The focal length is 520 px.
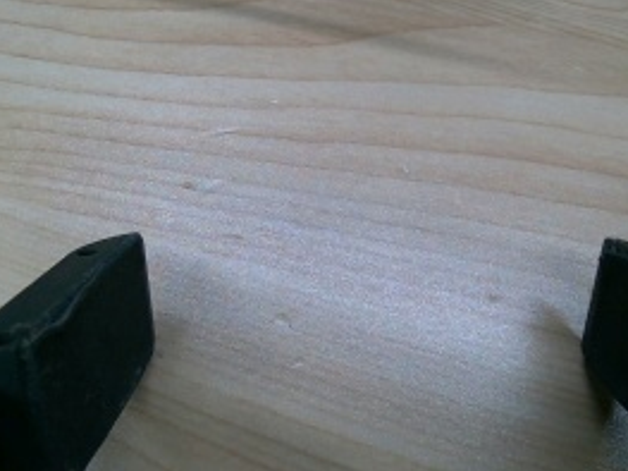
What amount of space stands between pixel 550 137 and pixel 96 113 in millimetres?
109

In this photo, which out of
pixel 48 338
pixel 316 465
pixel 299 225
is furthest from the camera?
pixel 299 225

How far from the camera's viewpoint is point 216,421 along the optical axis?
94mm

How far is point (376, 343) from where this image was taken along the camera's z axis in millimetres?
100

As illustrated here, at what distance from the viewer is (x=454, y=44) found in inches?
5.36

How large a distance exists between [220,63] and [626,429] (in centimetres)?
12.1

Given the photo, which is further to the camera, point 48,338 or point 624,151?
point 624,151

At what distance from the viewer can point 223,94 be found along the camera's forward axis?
129mm

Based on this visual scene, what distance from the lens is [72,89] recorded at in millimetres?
131

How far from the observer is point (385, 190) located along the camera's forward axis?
116 millimetres

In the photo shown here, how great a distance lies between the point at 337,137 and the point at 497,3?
0.211 feet

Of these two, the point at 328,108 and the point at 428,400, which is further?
the point at 328,108

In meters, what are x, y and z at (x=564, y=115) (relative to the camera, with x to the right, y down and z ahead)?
(0.061, -0.029, 0.125)

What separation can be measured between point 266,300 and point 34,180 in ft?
0.201

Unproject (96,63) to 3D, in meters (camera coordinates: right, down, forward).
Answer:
(-0.056, -0.044, 0.135)

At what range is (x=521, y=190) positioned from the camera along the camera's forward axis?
0.115 m

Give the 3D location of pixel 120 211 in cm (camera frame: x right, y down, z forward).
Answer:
(-4.2, -0.5, 11.4)

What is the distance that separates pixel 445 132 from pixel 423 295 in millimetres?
42

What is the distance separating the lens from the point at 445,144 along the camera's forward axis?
4.77 inches

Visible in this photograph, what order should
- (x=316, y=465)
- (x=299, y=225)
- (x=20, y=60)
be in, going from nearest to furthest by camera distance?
(x=316, y=465), (x=299, y=225), (x=20, y=60)

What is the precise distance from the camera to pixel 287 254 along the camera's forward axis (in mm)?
109

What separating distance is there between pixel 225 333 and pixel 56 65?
0.282 feet

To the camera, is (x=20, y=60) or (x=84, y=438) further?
(x=20, y=60)
